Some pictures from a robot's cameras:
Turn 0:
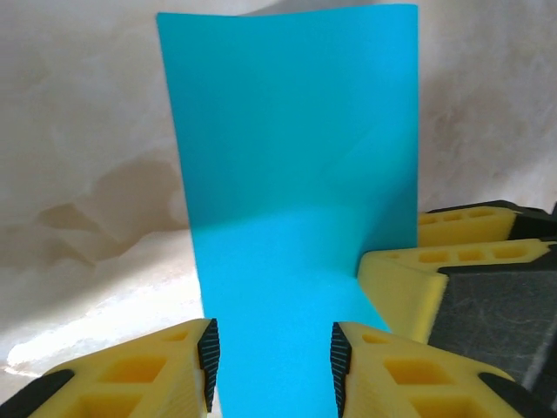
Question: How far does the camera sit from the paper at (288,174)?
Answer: Roughly 129 mm

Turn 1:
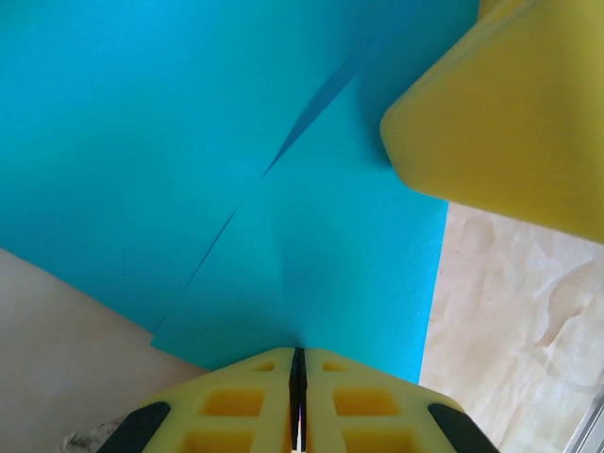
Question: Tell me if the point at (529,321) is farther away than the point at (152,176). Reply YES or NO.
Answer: YES

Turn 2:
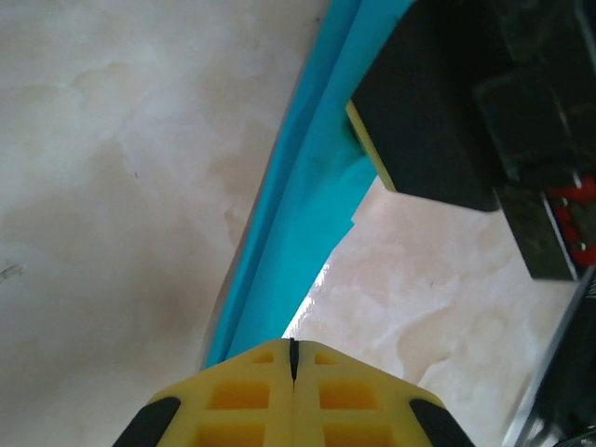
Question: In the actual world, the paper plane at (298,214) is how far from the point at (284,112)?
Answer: Roughly 41 mm

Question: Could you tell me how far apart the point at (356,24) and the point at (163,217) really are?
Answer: Roughly 113 mm

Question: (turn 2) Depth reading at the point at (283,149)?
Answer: Roughly 143 mm

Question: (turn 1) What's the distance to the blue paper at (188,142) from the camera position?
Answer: Roughly 73 mm

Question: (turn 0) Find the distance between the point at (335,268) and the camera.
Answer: Roughly 147 mm

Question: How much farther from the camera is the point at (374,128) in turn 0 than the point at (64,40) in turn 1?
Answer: 73 mm

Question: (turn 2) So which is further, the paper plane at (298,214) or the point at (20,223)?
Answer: The paper plane at (298,214)

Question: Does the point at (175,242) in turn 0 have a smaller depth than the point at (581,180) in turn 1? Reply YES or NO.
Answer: NO

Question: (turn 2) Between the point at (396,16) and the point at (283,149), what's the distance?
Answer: Roughly 78 mm

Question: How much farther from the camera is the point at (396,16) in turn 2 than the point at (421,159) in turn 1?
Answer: 91 mm

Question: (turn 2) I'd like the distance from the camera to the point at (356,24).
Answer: Roughly 154 mm

